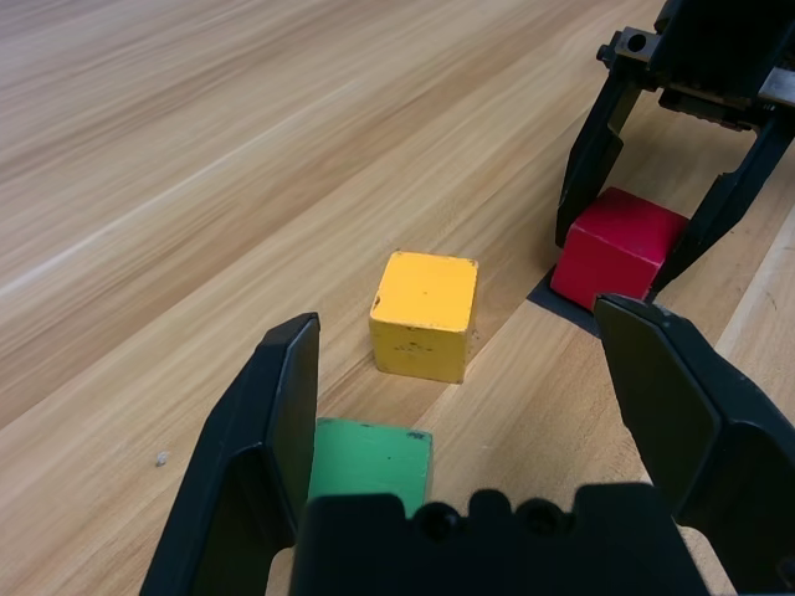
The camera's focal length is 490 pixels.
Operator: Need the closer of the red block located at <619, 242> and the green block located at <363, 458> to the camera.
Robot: the green block
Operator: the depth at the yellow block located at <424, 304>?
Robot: 20.1 cm
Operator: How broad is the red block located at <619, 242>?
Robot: 4.0 cm
